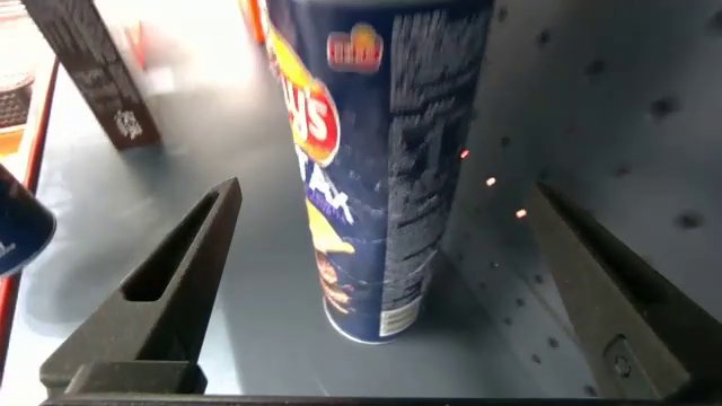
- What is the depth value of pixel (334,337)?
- 0.247 metres
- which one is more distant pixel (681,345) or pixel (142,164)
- pixel (142,164)
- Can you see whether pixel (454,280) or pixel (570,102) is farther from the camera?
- pixel (454,280)
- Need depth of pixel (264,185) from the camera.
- 0.332 metres
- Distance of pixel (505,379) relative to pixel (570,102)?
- 0.176 metres
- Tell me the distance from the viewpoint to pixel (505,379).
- 0.230 metres
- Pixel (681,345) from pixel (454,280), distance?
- 0.203 metres
